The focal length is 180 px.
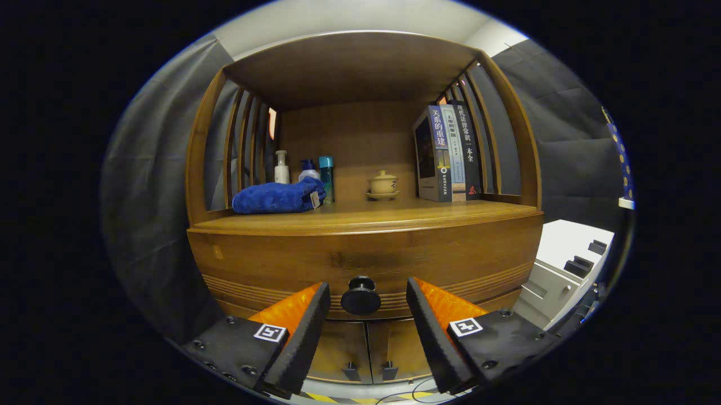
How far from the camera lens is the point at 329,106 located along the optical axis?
1.795 ft

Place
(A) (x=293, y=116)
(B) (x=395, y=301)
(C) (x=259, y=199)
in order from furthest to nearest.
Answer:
1. (A) (x=293, y=116)
2. (C) (x=259, y=199)
3. (B) (x=395, y=301)

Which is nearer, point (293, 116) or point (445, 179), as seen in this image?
point (445, 179)

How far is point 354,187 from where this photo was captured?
603mm

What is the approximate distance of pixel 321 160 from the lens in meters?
0.53

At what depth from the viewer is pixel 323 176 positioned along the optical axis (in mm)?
546

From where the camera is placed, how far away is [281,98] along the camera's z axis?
444 mm

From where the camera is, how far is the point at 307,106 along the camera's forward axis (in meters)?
0.53

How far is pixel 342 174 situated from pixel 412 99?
398 mm

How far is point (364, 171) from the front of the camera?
59.2 centimetres

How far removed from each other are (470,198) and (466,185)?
3.5 centimetres

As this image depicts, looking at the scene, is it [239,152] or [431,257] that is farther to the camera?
[239,152]

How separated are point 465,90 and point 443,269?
476 mm

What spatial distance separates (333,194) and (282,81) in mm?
432

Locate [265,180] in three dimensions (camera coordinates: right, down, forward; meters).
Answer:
(-0.310, -0.106, 0.514)

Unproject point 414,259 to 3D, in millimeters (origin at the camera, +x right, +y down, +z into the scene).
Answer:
(59, 67, 205)

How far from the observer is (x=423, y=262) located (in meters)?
0.21
